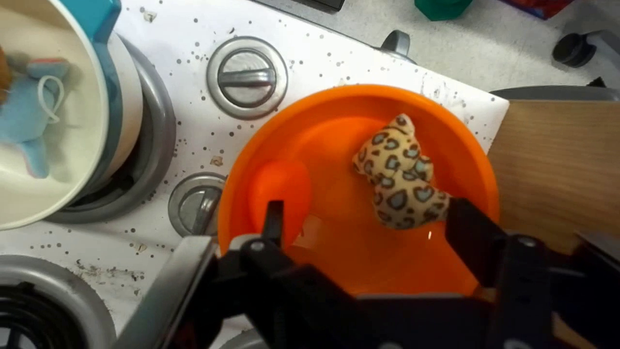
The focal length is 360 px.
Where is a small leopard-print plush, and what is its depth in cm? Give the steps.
Position in the image: (400, 179)
Opposite edges: (375, 133), (424, 224)
Apparent size = sqrt((424 - 375)^2 + (224 - 133)^2) = 103 px
Physical size: about 6.1 cm
Distance from the camera = focal length * physical size / apparent size = 360 * 6.1 / 103 = 21.3 cm
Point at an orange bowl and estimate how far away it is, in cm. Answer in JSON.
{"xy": [355, 94], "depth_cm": 19.4}
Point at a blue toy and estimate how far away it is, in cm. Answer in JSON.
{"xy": [29, 107], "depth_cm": 19.6}
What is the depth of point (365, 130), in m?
0.234
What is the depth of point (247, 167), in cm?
19.7
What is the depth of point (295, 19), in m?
0.235
